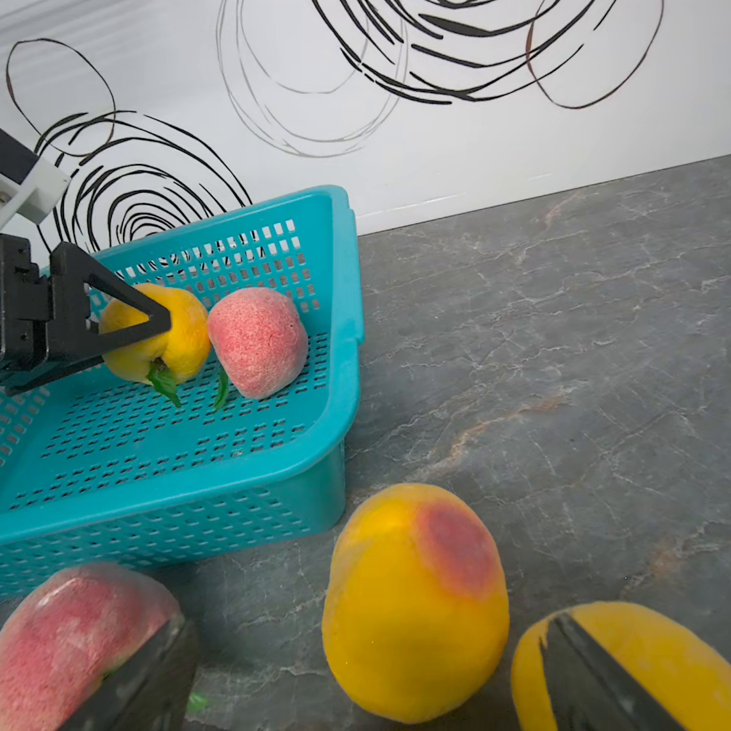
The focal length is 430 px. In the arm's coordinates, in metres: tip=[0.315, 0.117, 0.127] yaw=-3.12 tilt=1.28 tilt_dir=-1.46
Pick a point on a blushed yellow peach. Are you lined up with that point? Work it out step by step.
Blushed yellow peach: pixel (414, 595)
Spot straight below the gripper: (437, 668)
Offset right in the picture ~ -0.004 m
Offset up in the picture ~ 0.018 m
Picture right, in the arm's axes = (cos(yaw), sin(yaw)) = (cos(-3.12), sin(-3.12)) = (-1.000, -0.022)
Picture up, in the arm's axes = (-sin(yaw), cos(yaw)) = (0.022, -1.000)
Move = offset right * picture right + offset up * picture up = -0.004 * (-1.000, -0.022) + 0.018 * (0.022, -1.000) = (0.004, -0.018) m
New position = tip + move = (0.315, 0.117) + (0.004, -0.018) = (0.319, 0.099) m
Distance to move = sqrt(0.004**2 + (-0.018)**2) = 0.018 m
Lined up (within 0.02 m)? 0.018 < 0.02, so yes
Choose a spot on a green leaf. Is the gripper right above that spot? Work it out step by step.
Green leaf: pixel (165, 382)
Spot straight below the gripper: (437, 668)
Offset right in the picture ~ -0.204 m
Offset up in the picture ~ 0.192 m
Picture right, in the arm's axes = (cos(yaw), sin(yaw)) = (cos(-3.12), sin(-3.12)) = (-1.000, -0.022)
Picture up, in the arm's axes = (-sin(yaw), cos(yaw)) = (0.022, -1.000)
Move = offset right * picture right + offset up * picture up = -0.204 * (-1.000, -0.022) + 0.192 * (0.022, -1.000) = (0.208, -0.188) m
New position = tip + move = (0.315, 0.117) + (0.208, -0.188) = (0.523, -0.071) m
Distance to move = sqrt(0.208**2 + (-0.188)**2) = 0.280 m
Lined up (within 0.02 m)? 0.280 >= 0.02, so no
